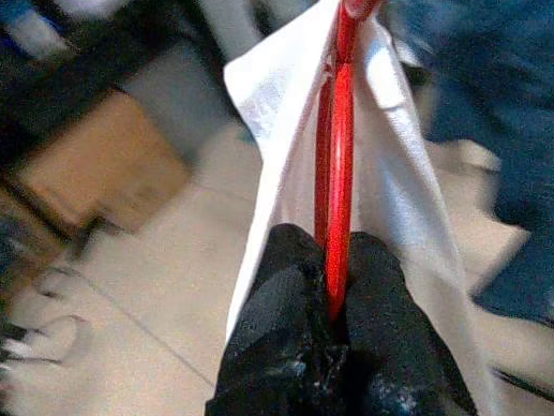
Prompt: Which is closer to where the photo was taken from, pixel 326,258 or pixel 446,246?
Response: pixel 326,258

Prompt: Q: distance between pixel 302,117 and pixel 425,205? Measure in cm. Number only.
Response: 3.4

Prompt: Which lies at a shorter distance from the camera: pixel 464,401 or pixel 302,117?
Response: pixel 464,401

